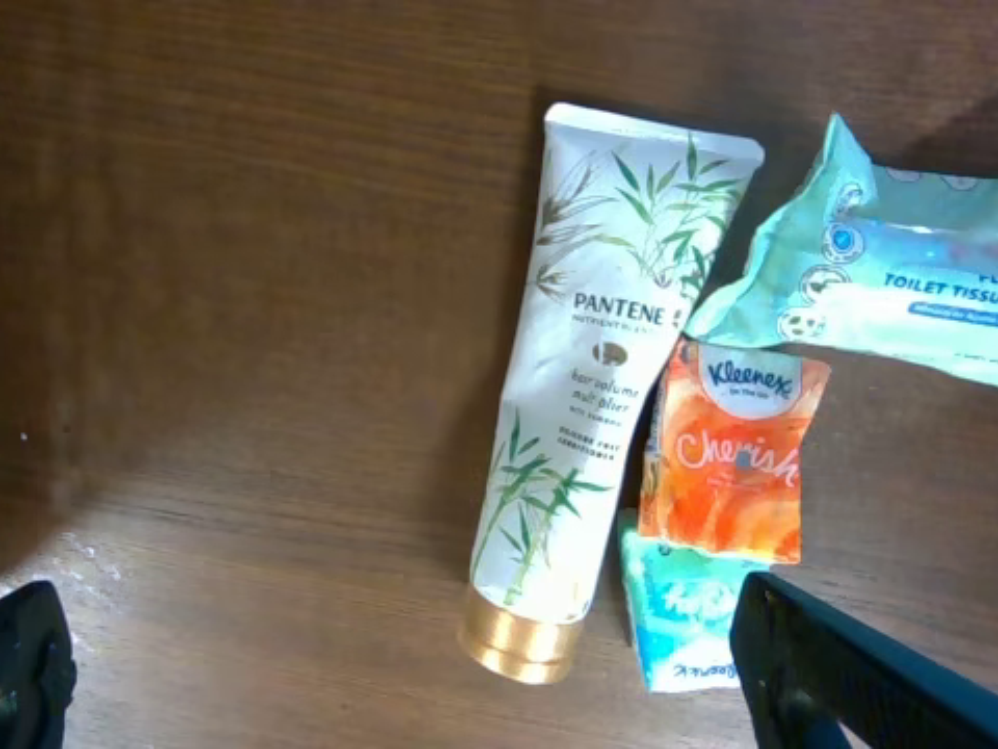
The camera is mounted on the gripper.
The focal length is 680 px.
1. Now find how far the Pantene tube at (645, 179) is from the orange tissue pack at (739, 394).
0.083 meters.
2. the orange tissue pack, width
0.050 meters.
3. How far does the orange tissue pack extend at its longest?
0.072 meters.
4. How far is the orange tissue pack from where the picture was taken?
0.239 meters.
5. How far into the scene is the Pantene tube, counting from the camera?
0.234 meters.
